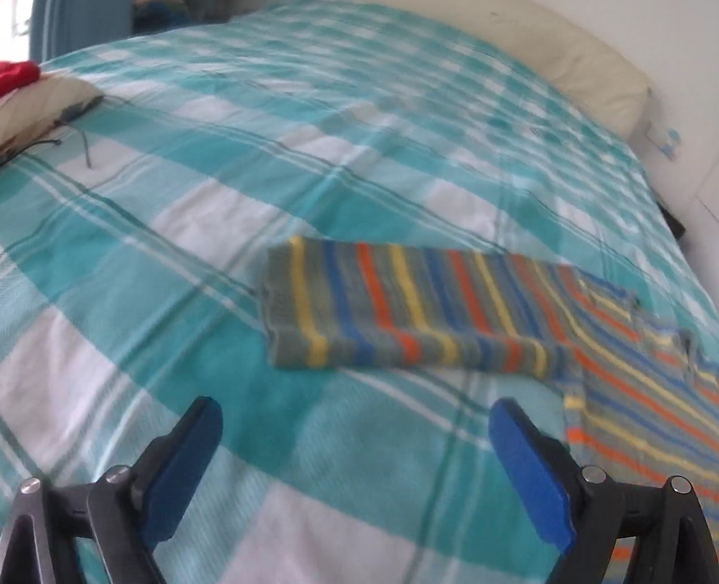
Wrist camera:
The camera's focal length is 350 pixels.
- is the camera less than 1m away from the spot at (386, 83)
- yes
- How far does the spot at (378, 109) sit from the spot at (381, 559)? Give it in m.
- 0.559m
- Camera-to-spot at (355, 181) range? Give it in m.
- 0.320m
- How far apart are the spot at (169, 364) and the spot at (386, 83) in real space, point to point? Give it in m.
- 0.755m
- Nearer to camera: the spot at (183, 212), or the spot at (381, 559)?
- the spot at (381, 559)
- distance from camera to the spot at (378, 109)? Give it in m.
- 0.502m
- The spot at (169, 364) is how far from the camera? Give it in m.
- 0.159m
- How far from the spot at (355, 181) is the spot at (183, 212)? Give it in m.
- 0.160m
